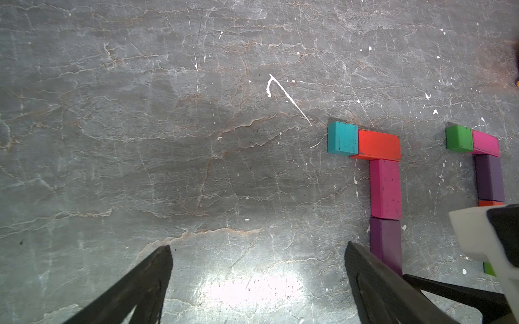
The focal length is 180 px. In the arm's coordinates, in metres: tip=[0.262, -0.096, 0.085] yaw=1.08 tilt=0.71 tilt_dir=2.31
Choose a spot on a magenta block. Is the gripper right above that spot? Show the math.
Magenta block: pixel (384, 173)
Where the gripper would land: (235, 230)
Error right in the picture ≈ 0.164 m
Error up in the picture ≈ 0.051 m
Picture right, in the arm's axes = (cos(yaw), sin(yaw)) = (cos(1.08), sin(1.08)) = (0.471, 0.882)
Picture up, in the arm's axes = (-sin(yaw), cos(yaw)) = (-0.882, 0.471)
Move = error right × picture right + error up × picture up = 0.164 × (0.471, 0.882) + 0.051 × (-0.882, 0.471) = (0.032, 0.169) m
Target = tip + move = (0.262, -0.096) + (0.032, 0.169) = (0.294, 0.073) m
Distance to move = √(0.032² + 0.169²) = 0.172 m
Lined up (within 0.02 m)? 0.172 ≥ 0.02, so no
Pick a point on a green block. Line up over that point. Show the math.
Green block: pixel (458, 134)
Where the gripper would land: (235, 230)
Error right in the picture ≈ 0.303 m
Error up in the picture ≈ 0.105 m
Picture right, in the arm's axes = (cos(yaw), sin(yaw)) = (cos(1.08), sin(1.08)) = (0.471, 0.882)
Picture up, in the arm's axes = (-sin(yaw), cos(yaw)) = (-0.882, 0.471)
Move = error right × picture right + error up × picture up = 0.303 × (0.471, 0.882) + 0.105 × (-0.882, 0.471) = (0.050, 0.317) m
Target = tip + move = (0.262, -0.096) + (0.050, 0.317) = (0.312, 0.221) m
Distance to move = √(0.050² + 0.317²) = 0.321 m
Lined up before moving (within 0.02 m)? 0.321 ≥ 0.02, so no
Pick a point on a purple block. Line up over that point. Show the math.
Purple block: pixel (384, 228)
Where the gripper would land: (235, 230)
Error right in the picture ≈ 0.159 m
Error up in the picture ≈ -0.005 m
Picture right, in the arm's axes = (cos(yaw), sin(yaw)) = (cos(1.08), sin(1.08)) = (0.471, 0.882)
Picture up, in the arm's axes = (-sin(yaw), cos(yaw)) = (-0.882, 0.471)
Move = error right × picture right + error up × picture up = 0.159 × (0.471, 0.882) + (-0.005) × (-0.882, 0.471) = (0.079, 0.138) m
Target = tip + move = (0.262, -0.096) + (0.079, 0.138) = (0.341, 0.042) m
Distance to move = √(0.079² + 0.138²) = 0.159 m
Lined up before moving (within 0.02 m)? 0.159 ≥ 0.02, so no
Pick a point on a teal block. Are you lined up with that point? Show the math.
Teal block: pixel (343, 133)
Where the gripper would land: (235, 230)
Error right in the picture ≈ 0.111 m
Error up in the picture ≈ 0.091 m
Picture right, in the arm's axes = (cos(yaw), sin(yaw)) = (cos(1.08), sin(1.08)) = (0.471, 0.882)
Picture up, in the arm's axes = (-sin(yaw), cos(yaw)) = (-0.882, 0.471)
Move = error right × picture right + error up × picture up = 0.111 × (0.471, 0.882) + 0.091 × (-0.882, 0.471) = (-0.028, 0.141) m
Target = tip + move = (0.262, -0.096) + (-0.028, 0.141) = (0.234, 0.045) m
Distance to move = √((-0.028)² + 0.141²) = 0.144 m
Lined up (within 0.02 m)? 0.144 ≥ 0.02, so no
